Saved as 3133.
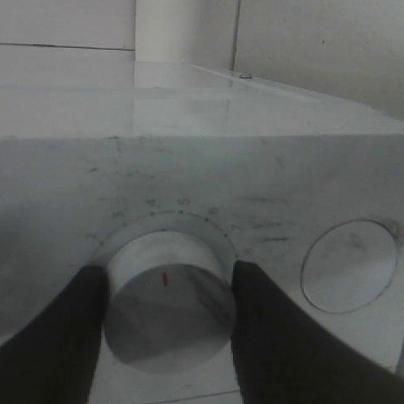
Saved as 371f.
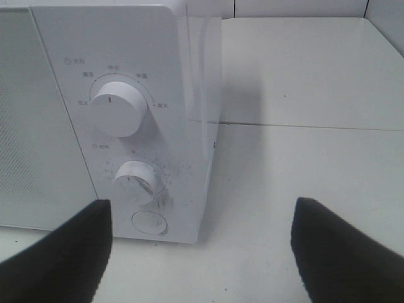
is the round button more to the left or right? Left.
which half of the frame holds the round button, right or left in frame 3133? Right.
